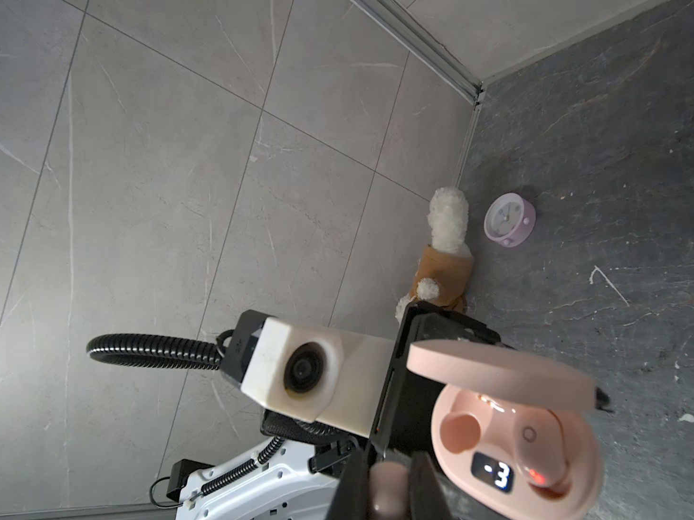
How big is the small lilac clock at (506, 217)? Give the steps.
Physical span ≈ 9.1 cm
Opposite edges: (490, 207), (530, 234)
Span in the image = √((530 - 490)² + (234 - 207)²) = 48 px
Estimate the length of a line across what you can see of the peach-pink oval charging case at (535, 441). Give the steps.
Physical span ≈ 5.7 cm
Opposite edges: (431, 420), (600, 455)
Span in the image = √((600 - 431)² + (455 - 420)²) = 173 px
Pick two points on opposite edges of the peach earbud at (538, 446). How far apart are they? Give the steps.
Physical span ≈ 1.4 cm
Opposite edges: (514, 449), (563, 443)
Span in the image = √((563 - 514)² + (449 - 443)²) = 49 px
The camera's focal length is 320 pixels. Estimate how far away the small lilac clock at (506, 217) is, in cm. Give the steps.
Distance from the camera = focal length × physical span / span in the image = 320 × 9.1 / 48 = 60.7 cm
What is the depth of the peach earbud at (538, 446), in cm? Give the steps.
Distance from the camera = focal length × physical span / span in the image = 320 × 1.4 / 49 = 9.1 cm
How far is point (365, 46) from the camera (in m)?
0.671
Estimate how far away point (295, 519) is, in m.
0.384
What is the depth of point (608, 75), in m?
0.502
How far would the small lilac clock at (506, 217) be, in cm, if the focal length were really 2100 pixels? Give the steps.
Distance from the camera = focal length × physical span / span in the image = 2100 × 9.1 / 48 = 398.1 cm
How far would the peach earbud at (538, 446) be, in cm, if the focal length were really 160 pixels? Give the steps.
Distance from the camera = focal length × physical span / span in the image = 160 × 1.4 / 49 = 4.6 cm
